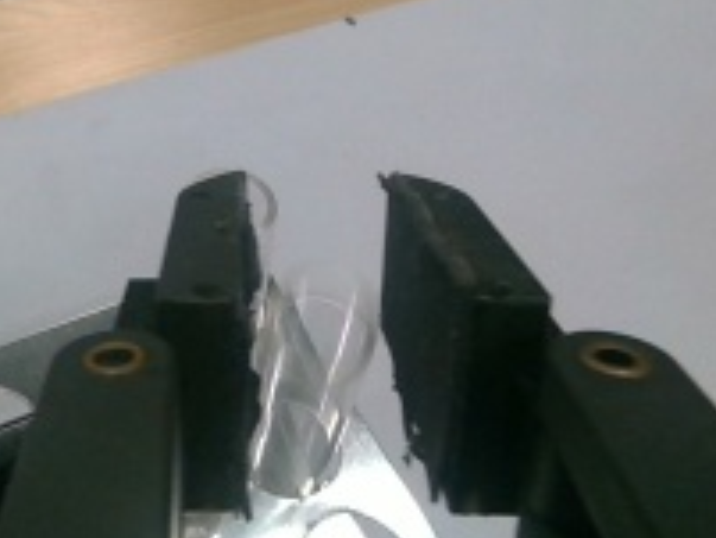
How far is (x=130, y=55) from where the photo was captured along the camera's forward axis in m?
0.329

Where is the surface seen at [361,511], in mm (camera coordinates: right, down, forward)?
(0, 40, 131)

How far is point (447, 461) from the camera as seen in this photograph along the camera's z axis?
0.087 meters

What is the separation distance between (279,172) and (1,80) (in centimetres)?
13.4

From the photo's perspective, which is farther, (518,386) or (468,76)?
(468,76)

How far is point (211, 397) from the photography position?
8.0 cm

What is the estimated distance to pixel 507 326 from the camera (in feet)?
0.265

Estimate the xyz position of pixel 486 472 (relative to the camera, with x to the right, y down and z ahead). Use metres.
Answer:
(0.013, 0.022, 0.087)

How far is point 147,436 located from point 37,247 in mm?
195

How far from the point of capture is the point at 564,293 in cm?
26.6

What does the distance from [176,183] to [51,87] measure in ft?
0.306

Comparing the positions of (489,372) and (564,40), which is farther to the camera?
(564,40)

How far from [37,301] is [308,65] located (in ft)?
0.491

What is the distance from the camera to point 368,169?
28.4cm

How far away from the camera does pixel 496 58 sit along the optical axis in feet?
1.107

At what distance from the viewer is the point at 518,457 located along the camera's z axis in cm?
8.5

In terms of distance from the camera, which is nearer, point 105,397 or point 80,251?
point 105,397

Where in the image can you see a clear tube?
[311, 336]
